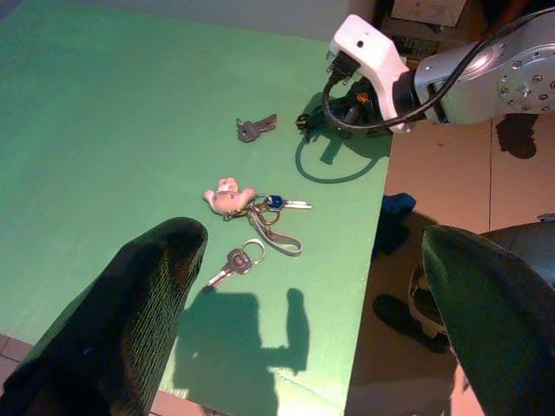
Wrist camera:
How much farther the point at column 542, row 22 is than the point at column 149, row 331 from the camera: 6.6in.
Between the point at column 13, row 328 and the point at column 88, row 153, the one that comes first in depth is the point at column 13, row 328.
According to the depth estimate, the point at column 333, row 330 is 11.8in from the camera.
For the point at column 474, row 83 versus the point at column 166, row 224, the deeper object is the point at column 474, row 83.
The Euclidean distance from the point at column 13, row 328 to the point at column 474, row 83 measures 16.7in.
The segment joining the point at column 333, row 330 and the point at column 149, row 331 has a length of 10.0in.
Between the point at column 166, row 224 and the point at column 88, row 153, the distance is 14.0in.
